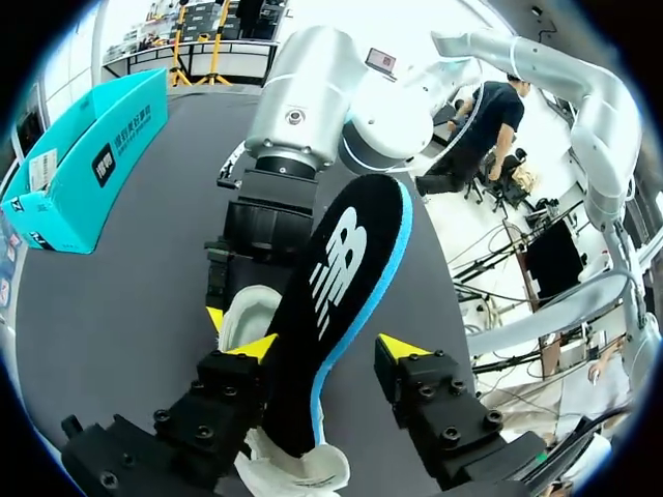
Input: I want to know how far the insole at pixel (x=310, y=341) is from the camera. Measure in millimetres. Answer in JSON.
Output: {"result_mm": 101}
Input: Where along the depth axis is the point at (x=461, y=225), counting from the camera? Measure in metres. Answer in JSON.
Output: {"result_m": 2.042}
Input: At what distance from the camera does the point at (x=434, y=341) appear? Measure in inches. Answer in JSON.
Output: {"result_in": 13.1}
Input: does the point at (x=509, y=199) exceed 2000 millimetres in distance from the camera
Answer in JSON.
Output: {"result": true}
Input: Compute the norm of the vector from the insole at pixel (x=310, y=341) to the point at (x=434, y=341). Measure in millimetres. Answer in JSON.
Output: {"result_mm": 322}
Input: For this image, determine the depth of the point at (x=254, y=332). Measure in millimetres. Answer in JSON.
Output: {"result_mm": 193}
